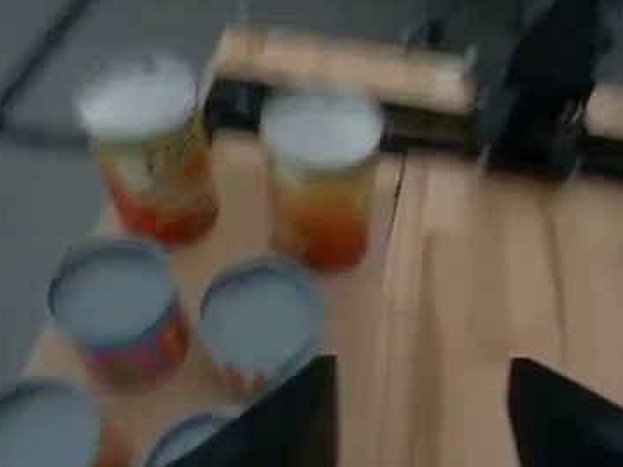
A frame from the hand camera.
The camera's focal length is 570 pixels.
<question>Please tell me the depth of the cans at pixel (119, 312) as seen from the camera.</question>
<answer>28.3 centimetres.</answer>
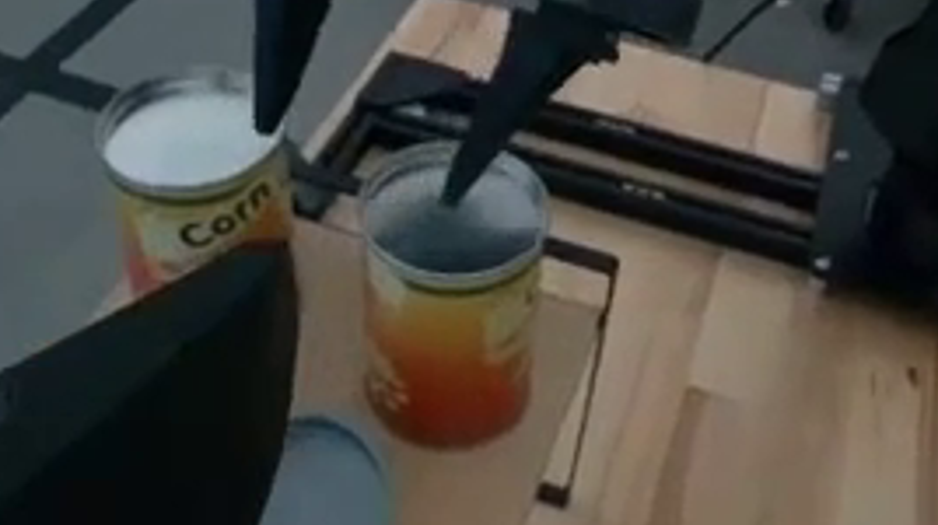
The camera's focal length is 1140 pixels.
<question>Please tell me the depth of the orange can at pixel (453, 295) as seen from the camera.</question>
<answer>38.0 centimetres.</answer>
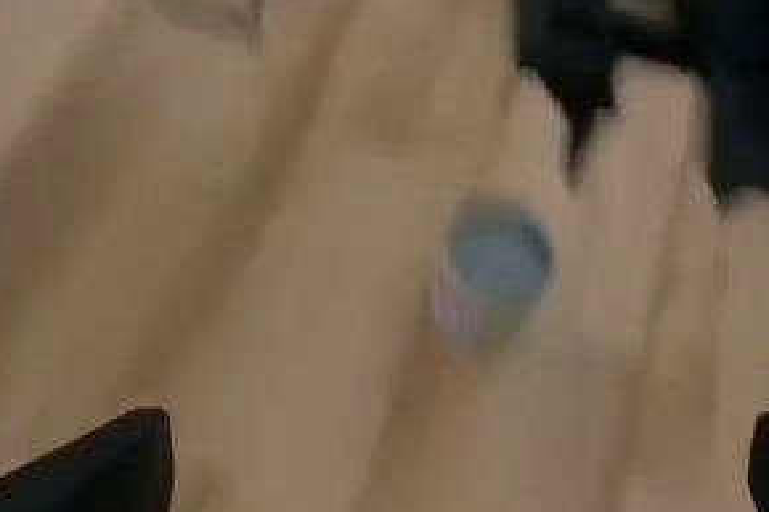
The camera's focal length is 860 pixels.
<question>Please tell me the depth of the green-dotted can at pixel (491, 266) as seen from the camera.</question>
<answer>48.2 centimetres.</answer>
